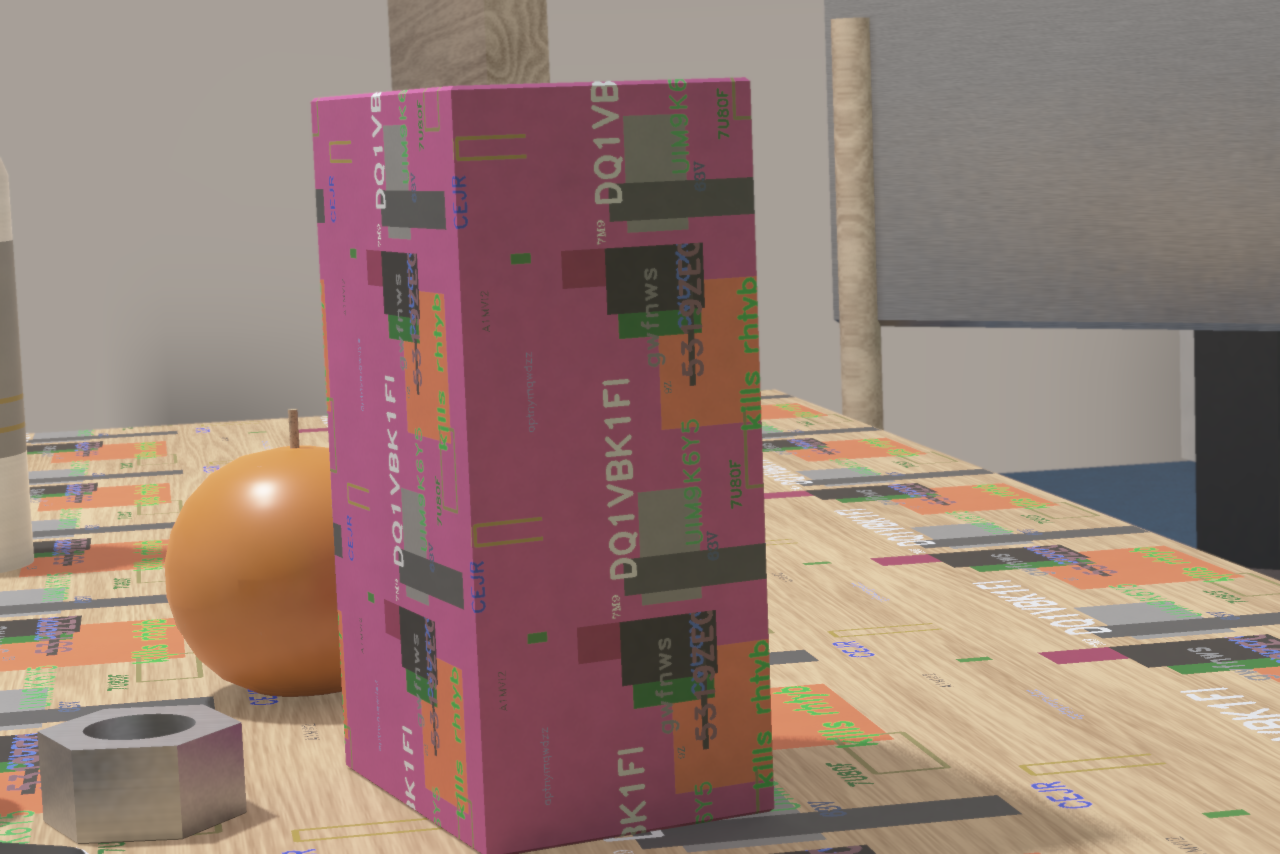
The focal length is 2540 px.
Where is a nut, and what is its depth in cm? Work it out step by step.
Location: (142, 773)
Endpoints: (41, 779), (243, 769)
Apparent span = √((243 − 41)² + (779 − 769)²) = 202 px
Real span ≈ 4.3 cm
Depth = focal length × real span ÷ apparent span = 2540 × 4.3 ÷ 202 = 54.1 cm
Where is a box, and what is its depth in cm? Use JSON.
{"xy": [547, 454], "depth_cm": 51.0}
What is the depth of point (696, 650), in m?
0.528
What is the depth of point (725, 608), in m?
0.530
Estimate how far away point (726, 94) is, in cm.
52.0
